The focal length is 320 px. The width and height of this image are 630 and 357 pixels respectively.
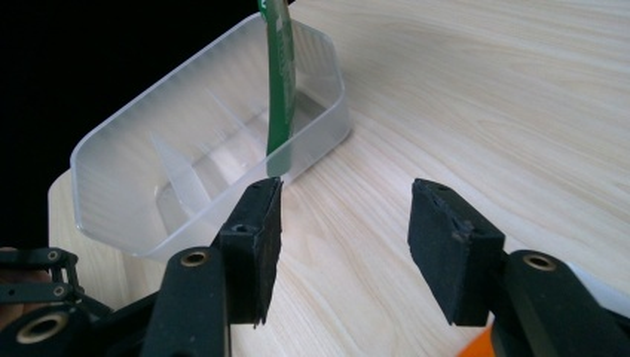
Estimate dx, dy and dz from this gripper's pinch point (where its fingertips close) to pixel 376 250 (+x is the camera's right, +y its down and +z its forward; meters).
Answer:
(0.037, 0.047, 0.127)

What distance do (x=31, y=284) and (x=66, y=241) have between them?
0.234m

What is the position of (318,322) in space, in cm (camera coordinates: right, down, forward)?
(0.3, 10.0, 22.5)

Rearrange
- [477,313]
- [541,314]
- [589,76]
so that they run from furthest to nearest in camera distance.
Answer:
[589,76], [477,313], [541,314]

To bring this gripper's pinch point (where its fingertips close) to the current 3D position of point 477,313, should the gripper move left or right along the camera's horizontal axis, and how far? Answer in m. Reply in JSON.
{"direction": "right", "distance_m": 0.029}

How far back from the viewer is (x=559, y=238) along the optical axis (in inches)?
7.87

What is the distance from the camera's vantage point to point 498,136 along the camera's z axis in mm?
256

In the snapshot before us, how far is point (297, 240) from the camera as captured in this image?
0.883ft

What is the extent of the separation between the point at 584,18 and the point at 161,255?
16.68 inches

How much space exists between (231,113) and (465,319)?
1.113ft

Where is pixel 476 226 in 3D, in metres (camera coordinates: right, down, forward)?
(0.036, 0.011, 0.071)

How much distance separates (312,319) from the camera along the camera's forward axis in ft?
0.747

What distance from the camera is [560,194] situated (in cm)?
21.5

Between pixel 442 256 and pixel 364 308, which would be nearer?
pixel 442 256

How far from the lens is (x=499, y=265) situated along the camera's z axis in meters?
0.070

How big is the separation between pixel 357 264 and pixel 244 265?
0.180 meters

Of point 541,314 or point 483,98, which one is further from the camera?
point 483,98

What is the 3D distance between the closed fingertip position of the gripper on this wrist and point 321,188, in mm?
179

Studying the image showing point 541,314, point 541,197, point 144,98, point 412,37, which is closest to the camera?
point 541,314

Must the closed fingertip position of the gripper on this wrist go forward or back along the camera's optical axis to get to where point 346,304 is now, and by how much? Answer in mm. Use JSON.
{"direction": "forward", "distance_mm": 113}

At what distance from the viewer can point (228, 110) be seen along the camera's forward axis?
366mm

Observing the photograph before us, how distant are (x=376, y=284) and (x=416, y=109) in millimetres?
169

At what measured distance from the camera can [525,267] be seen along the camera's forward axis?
0.211 ft

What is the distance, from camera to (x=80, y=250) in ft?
1.189

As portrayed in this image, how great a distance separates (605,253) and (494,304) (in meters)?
0.177

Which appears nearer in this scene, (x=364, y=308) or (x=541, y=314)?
(x=541, y=314)

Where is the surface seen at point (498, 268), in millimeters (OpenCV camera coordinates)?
(40, 20, 70)
